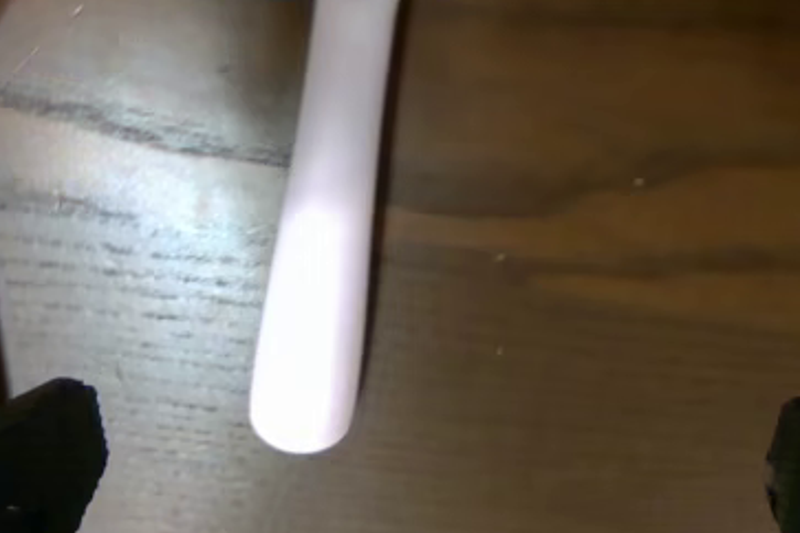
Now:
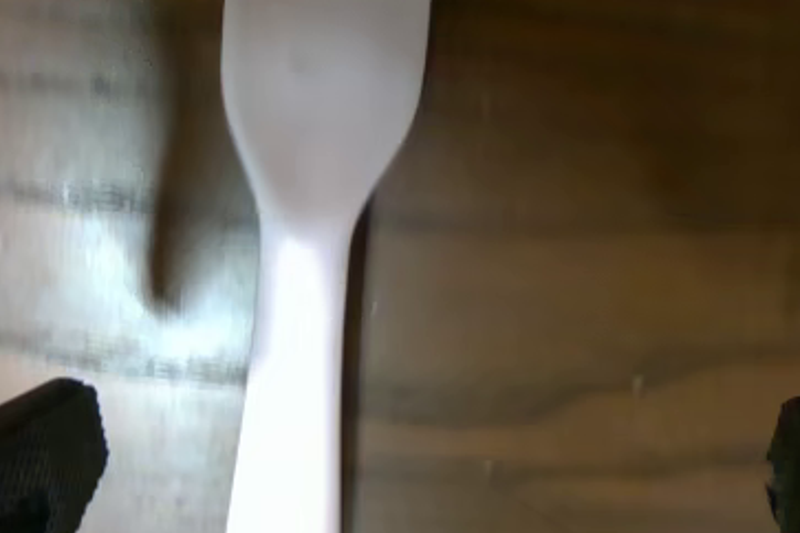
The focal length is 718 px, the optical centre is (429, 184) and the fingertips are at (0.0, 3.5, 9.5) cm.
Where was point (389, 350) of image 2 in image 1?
[419, 135]
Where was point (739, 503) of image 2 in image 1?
[722, 310]
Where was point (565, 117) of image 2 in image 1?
out of view
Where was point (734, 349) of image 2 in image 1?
[730, 155]
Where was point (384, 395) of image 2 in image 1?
[412, 181]
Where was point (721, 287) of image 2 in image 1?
[722, 91]
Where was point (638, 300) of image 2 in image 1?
[646, 98]
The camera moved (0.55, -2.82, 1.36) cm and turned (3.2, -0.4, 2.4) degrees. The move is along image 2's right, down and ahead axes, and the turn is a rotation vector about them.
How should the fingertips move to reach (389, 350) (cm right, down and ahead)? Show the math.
Same point in image 1: (419, 135)
Lens distortion: small
Without the rotation = (419, 135) rotated by (-3.2, 0.4, -2.4) degrees = (423, 176)
Shift in y = 176 - 350 = -174 px
Pixels from centre = 176 - 184 = -8 px
Depth = (focal length · move down - pixels from centre · move ahead) / shift = (718 · (-2.82) - (-8) · 1.36) / (-174) = (-2024.76 - (-10.88)) / (-174) = -2013.88 / (-174) = 11.6 cm
Right of the camera = (x - centre x) · depth / focal length = (389 - 429) · 11.6 / 718 = -0.6 cm
Down from the camera = (y - centre y) · depth / focal length = (350 - 184) · 11.6 / 718 = 2.7 cm
Offset = (right, down, depth) - fingertips = (-0.6, 2.7, 11.6) - (0.0, 3.5, 9.5) = (-0.6, -0.8, 2.1) cm
Is that point where the fingertips would close? no
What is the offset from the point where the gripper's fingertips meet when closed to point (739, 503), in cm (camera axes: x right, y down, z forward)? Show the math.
Same point in image 1: (722, 310)
Lens distortion: small
Without the rotation = (722, 310) rotated by (-3.2, 0.4, -2.4) degrees = (737, 339)
Shift in y = 339 - 503 = -164 px
Pixels from centre = 339 - 184 = 155 px
Depth = (focal length · move down - pixels from centre · move ahead) / shift = (718 · (-2.82) - 155 · 1.36) / (-164) = (-2024.76 - 210.8) / (-164) = -2235.56 / (-164) = 13.6 cm
Right of the camera = (x - centre x) · depth / focal length = (739 - 429) · 13.6 / 718 = 5.9 cm
Down from the camera = (y - centre y) · depth / focal length = (503 - 184) · 13.6 / 718 = 6.0 cm
Offset = (right, down, depth) - fingertips = (5.9, 6.0, 13.6) - (0.0, 3.5, 9.5) = (5.9, 2.5, 4.1) cm
Is that point where the fingertips would close? no
